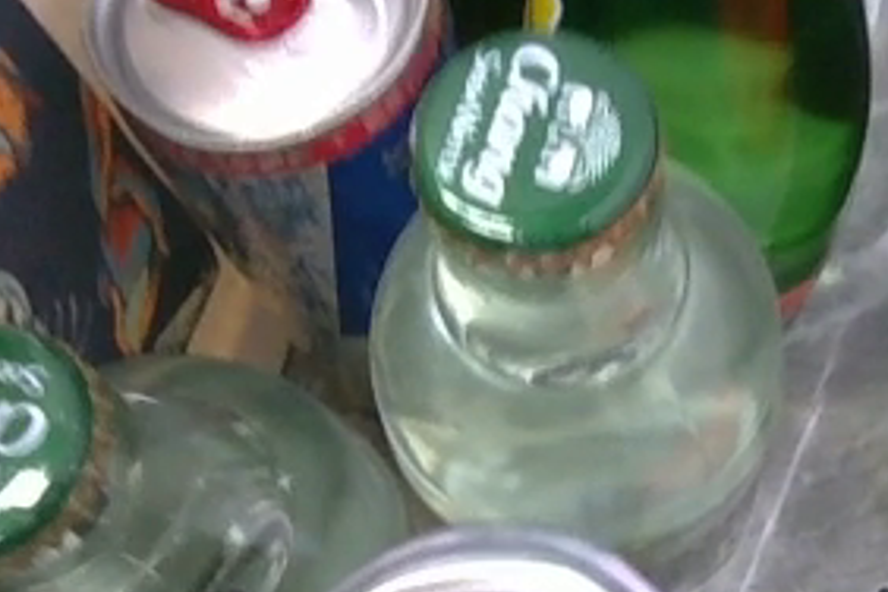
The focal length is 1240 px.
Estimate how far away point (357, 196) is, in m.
0.190
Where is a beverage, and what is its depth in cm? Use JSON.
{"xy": [577, 332], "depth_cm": 15.3}
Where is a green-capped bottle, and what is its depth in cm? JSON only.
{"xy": [80, 505], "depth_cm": 12.6}
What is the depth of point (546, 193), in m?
0.130
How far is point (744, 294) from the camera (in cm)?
17.8
